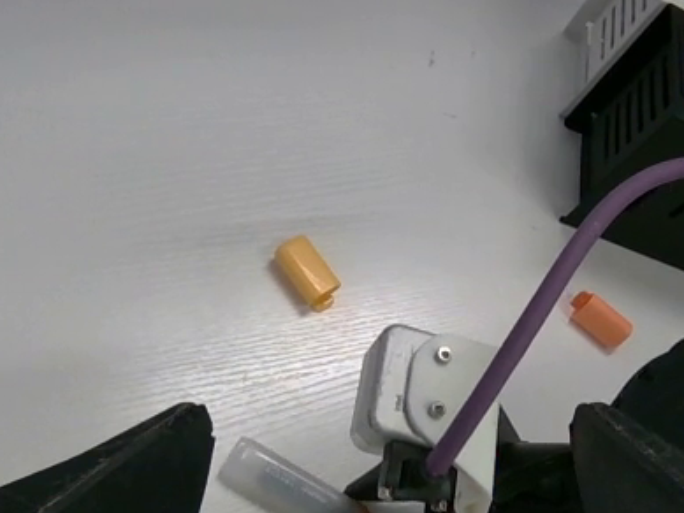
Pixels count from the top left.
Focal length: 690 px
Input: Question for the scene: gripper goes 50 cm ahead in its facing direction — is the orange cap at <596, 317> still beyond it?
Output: no
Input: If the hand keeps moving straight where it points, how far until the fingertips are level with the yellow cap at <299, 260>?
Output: 20.8 cm
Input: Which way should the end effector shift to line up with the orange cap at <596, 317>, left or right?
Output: right
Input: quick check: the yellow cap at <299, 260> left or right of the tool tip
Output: left
